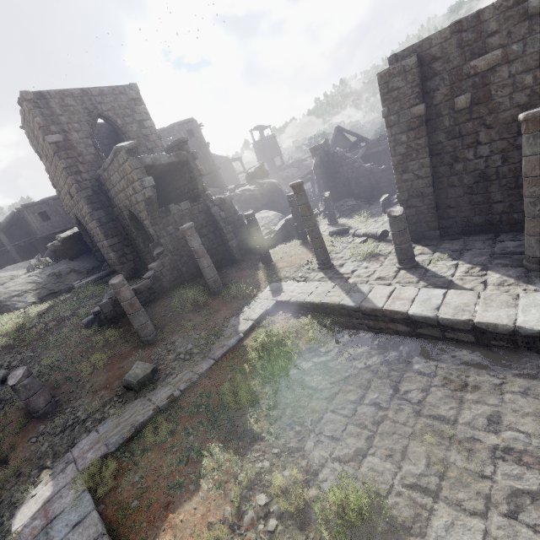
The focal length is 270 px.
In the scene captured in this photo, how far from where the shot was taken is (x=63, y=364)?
9664 mm

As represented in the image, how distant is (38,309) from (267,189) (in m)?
20.5

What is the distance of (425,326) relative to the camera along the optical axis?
6.85 m

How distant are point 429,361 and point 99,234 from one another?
57.5ft

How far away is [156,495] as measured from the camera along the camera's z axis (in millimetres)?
5191

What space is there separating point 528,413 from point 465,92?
9.33 metres

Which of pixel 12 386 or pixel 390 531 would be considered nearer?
pixel 390 531

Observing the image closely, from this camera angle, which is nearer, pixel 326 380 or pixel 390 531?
pixel 390 531

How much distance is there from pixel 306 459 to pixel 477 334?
4612mm

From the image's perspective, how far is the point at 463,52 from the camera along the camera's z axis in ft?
27.2

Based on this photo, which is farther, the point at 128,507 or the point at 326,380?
the point at 326,380

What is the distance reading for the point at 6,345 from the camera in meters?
11.5

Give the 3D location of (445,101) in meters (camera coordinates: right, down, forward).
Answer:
(5.91, -5.65, 9.07)

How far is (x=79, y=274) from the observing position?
19.2 meters

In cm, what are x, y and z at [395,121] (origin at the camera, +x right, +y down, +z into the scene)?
(460, -547, 991)

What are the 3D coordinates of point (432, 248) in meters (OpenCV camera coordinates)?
(6.27, -0.83, 10.43)

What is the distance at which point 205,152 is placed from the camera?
31.6 meters

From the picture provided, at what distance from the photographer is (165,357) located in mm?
9070

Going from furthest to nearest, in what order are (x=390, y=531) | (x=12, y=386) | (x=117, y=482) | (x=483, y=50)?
(x=483, y=50)
(x=12, y=386)
(x=117, y=482)
(x=390, y=531)

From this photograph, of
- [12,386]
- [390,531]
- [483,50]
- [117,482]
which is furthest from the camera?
[483,50]

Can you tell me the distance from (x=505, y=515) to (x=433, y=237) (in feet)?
31.5

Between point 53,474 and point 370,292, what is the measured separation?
30.6 feet

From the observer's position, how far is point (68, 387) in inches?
344
